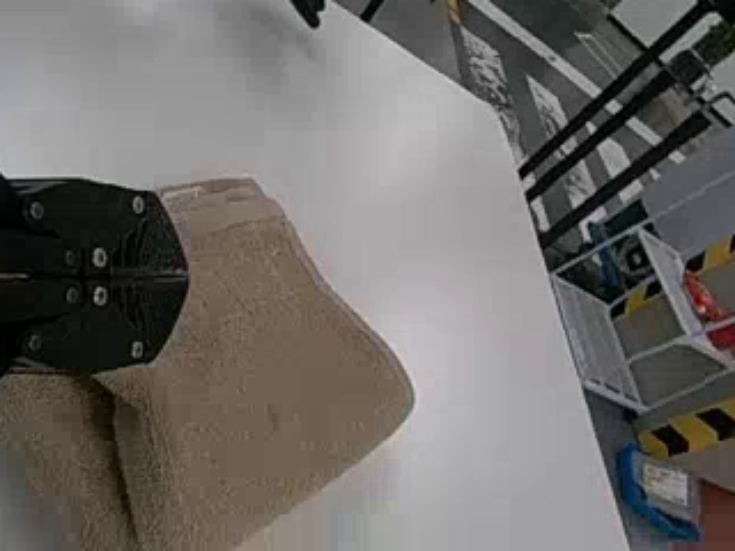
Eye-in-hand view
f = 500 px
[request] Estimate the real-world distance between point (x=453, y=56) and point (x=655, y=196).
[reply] 6.0 ft
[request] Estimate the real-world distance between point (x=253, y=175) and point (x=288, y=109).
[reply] 0.4 ft
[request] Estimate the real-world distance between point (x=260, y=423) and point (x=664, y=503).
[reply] 6.5 ft
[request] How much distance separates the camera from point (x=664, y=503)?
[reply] 5.7 ft
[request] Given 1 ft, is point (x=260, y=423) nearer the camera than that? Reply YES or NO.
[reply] YES
